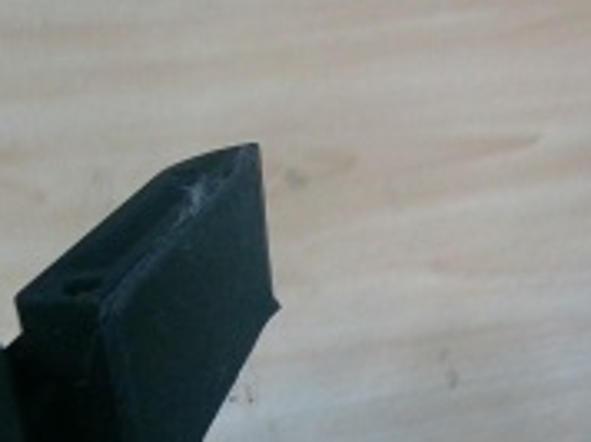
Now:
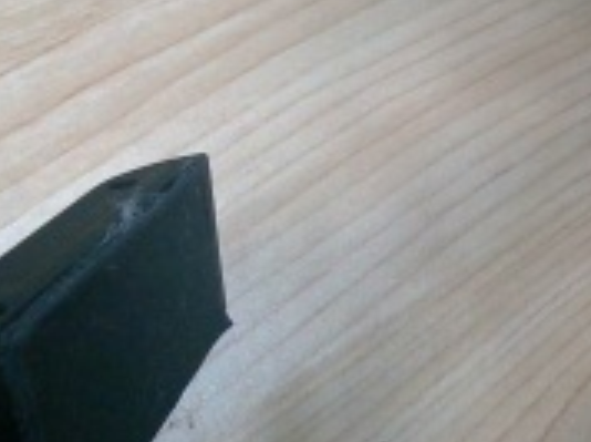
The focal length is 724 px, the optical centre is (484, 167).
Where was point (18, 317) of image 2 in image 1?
on the gripper
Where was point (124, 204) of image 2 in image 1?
on the gripper
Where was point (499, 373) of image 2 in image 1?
out of view
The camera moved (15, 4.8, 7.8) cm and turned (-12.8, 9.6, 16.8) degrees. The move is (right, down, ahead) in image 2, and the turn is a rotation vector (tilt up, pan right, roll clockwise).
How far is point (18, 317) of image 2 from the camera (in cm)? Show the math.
Same point in image 1: it moves with the camera, so can't triangulate
Depth ≈ 6.0 cm
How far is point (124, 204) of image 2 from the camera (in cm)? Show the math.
Same point in image 1: it moves with the camera, so can't triangulate
Depth ≈ 7.8 cm
